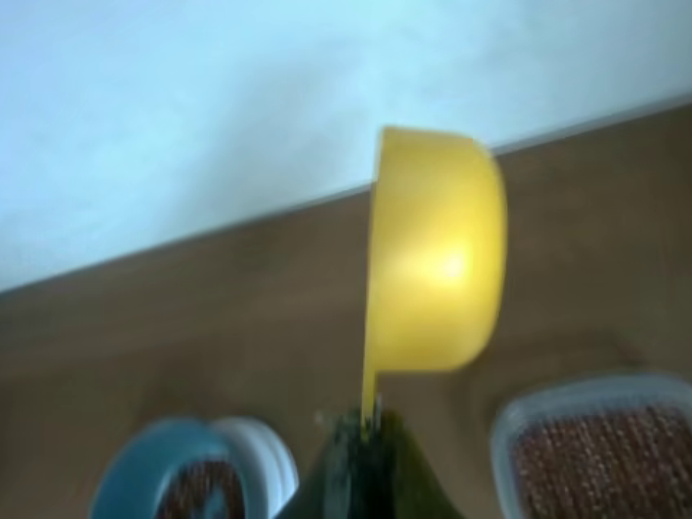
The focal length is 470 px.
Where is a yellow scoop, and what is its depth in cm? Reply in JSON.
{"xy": [436, 257], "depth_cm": 9.9}
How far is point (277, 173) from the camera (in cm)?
54.5
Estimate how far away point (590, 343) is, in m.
0.430
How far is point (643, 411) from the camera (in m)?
0.357
